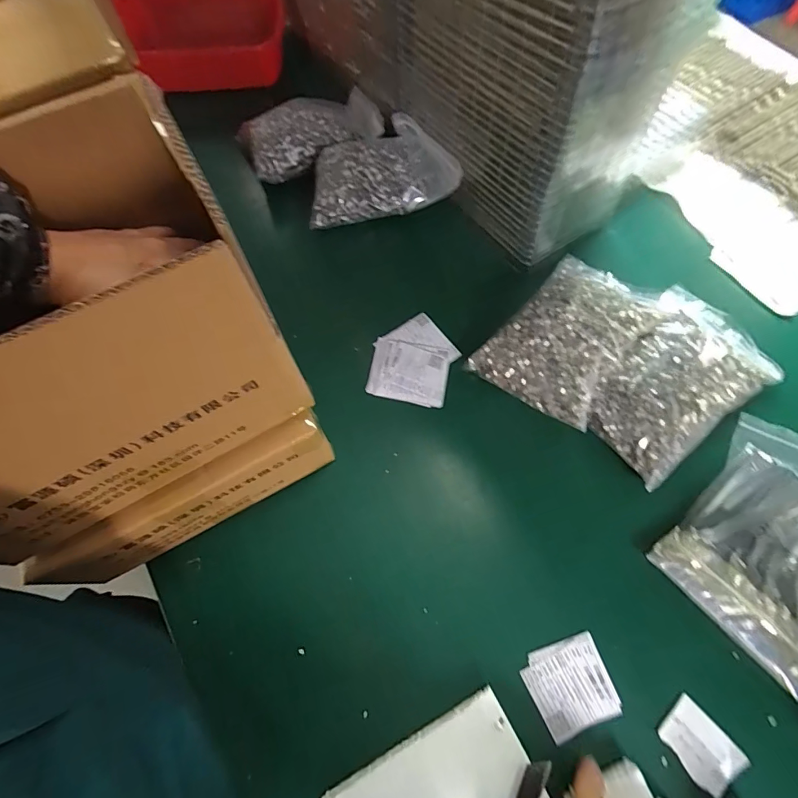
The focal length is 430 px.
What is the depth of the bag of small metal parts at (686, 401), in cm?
48.5
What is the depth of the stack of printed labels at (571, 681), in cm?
38.6
